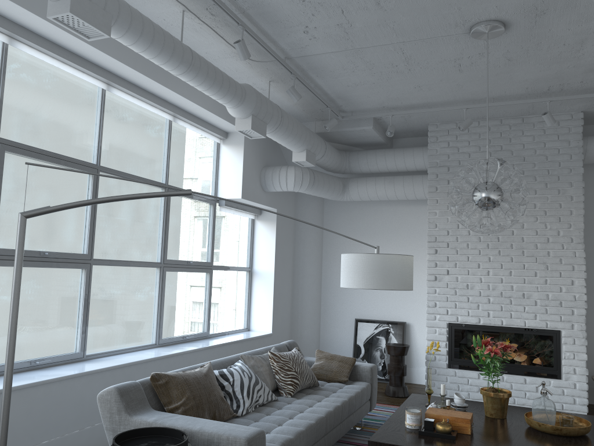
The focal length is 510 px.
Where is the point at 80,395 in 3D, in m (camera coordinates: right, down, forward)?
(-1.53, 1.22, 3.62)

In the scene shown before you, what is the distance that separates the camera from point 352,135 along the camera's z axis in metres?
6.43

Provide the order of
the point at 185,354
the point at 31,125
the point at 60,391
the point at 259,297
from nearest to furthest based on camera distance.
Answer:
the point at 60,391 < the point at 185,354 < the point at 259,297 < the point at 31,125

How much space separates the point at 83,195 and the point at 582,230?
1919 cm

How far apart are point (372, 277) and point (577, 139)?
4.00m

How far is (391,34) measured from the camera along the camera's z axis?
4.02m

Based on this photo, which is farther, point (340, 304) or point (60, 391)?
point (340, 304)

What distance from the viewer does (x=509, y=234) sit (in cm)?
578

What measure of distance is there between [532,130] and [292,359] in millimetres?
3831

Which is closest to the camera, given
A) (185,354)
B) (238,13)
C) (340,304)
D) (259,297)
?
(238,13)

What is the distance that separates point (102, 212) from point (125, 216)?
1.14 metres

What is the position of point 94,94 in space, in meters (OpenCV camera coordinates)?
(-7.97, -5.03, 20.22)

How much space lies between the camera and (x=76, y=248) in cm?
2018

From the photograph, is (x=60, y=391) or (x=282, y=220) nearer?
(x=60, y=391)

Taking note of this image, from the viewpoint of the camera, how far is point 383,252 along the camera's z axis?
6.93 metres

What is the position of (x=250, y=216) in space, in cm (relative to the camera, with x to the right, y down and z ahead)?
(-59, -9, 661)

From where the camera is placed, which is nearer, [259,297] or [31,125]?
[259,297]

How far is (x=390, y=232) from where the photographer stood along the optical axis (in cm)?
692

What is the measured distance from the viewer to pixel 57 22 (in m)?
2.81

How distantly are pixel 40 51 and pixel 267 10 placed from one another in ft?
5.43

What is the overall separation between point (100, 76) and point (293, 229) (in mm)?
3602

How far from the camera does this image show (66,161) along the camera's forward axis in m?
3.93

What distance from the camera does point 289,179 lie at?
6.08 metres
